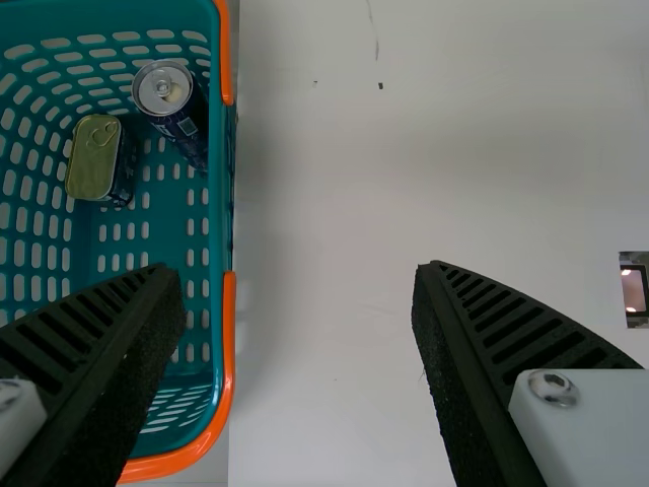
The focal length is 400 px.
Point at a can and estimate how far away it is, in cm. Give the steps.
Pixel: (165, 90)
Edges: (160, 132), (201, 93)
Apparent size = sqrt((201 - 160)^2 + (132 - 93)^2) = 57 px
Actual size ≈ 5.2 cm
Distance = focal length * actual size / apparent size = 400 * 5.2 / 57 = 36.5 cm
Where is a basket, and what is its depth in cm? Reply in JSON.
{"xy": [73, 55], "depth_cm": 38.8}
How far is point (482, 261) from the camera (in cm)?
31.9
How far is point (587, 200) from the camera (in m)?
0.324
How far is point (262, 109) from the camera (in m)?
0.350
